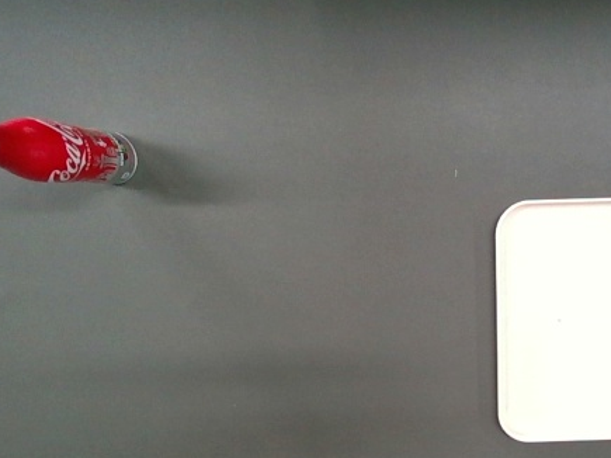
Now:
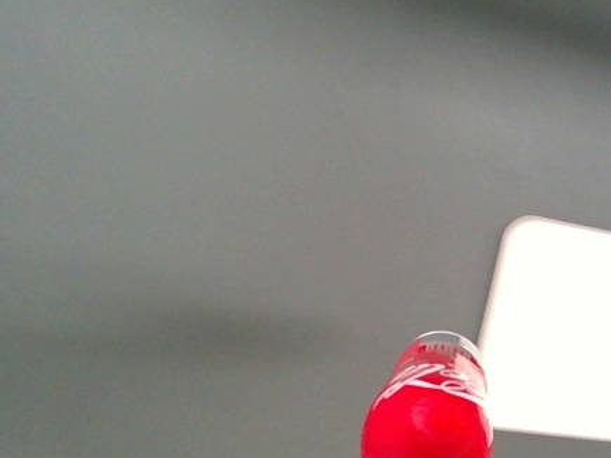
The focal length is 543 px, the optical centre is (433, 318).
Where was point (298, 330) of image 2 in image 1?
[255, 352]
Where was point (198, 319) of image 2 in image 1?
[156, 358]
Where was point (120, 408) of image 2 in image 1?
out of view
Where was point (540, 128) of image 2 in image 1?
[458, 80]
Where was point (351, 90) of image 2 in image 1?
[248, 92]
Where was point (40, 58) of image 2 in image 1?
out of view
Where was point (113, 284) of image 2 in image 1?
[71, 337]
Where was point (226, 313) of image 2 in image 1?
[181, 348]
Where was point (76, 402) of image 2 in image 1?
out of view
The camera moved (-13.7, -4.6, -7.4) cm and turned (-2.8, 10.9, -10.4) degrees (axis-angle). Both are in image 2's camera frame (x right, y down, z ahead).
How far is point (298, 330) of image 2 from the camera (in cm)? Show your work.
Match in image 1: (255, 352)
Lens distortion: small
With the camera's turn undone = (255, 352) rotated by (2.8, -10.9, 10.4) degrees = (131, 282)
Shift in x = 131 − 298 = -167 px
Pixels from centre = 131 − 433 = -302 px
Depth = (focal length × move right − pixels from centre × move ahead) / shift = (543 × (-13.7) − (-302) × (-7.4)) / (-167) = (-7439.1 − 2234.8) / (-167) = -9673.9 / (-167) = 57.9 cm
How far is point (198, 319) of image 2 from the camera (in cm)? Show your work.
Match in image 1: (156, 358)
Lens distortion: small
With the camera's turn undone = (156, 358) rotated by (2.8, -10.9, 10.4) degrees = (10, 268)
Shift in x = 10 − 198 = -188 px
Pixels from centre = 10 − 433 = -423 px
Depth = (focal length × move right − pixels from centre × move ahead) / shift = (543 × (-13.7) − (-423) × (-7.4)) / (-188) = (-7439.1 − 3130.2) / (-188) = -10569.3 / (-188) = 56.2 cm
